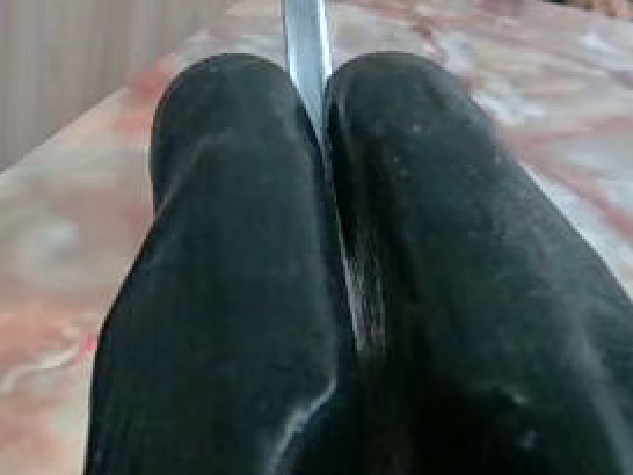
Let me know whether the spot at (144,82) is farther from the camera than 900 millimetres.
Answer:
no
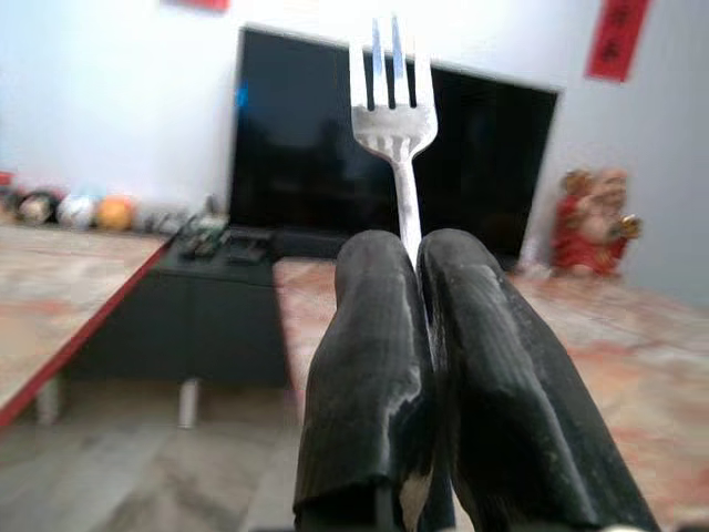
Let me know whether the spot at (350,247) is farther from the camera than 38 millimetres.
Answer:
yes
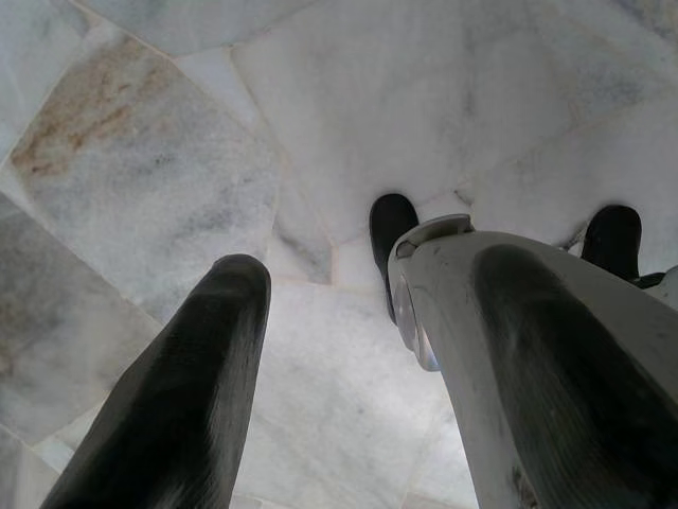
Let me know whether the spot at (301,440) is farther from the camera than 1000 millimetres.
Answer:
no
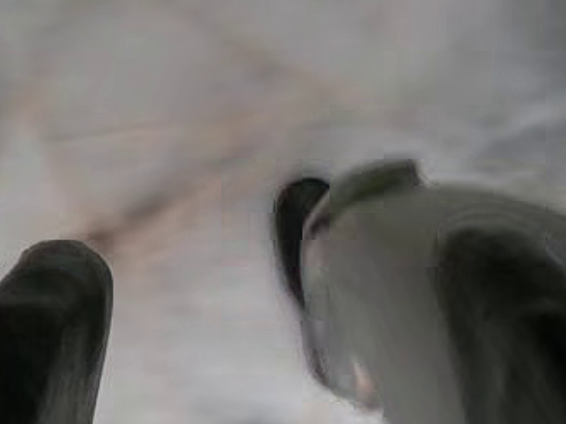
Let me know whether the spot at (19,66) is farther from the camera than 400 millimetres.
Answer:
yes
